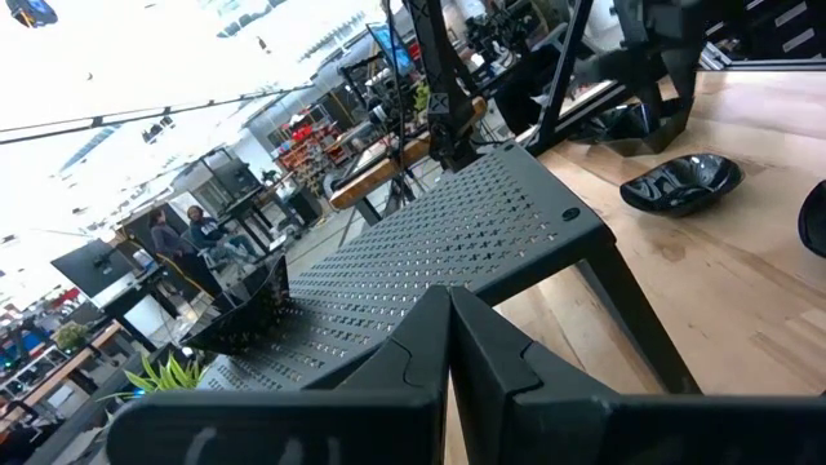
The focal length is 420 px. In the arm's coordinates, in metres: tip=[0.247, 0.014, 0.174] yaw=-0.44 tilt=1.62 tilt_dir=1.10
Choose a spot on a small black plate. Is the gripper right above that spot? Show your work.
Small black plate: at (692, 180)
Where the gripper would land: below the image
Offset right in the image ≈ 0.189 m
Offset up in the image ≈ 0.272 m
Image right, in the arm's axes = (cos(yaw), sin(yaw)) = (cos(-0.44), sin(-0.44)) = (0.905, -0.426)
Image up, in the arm's axes = (-sin(yaw), cos(yaw)) = (0.426, 0.905)
Move = offset right × image right + offset up × image up = 0.189 × (0.905, -0.426) + 0.272 × (0.426, 0.905) = (0.287, 0.166) m
Goal = tip + move = (0.247, 0.014) + (0.287, 0.166) = (0.534, 0.180) m
Length of the move = √(0.287² + 0.166²) = 0.332 m
Lined up (within 0.02 m)? 0.332 ≥ 0.02, so no
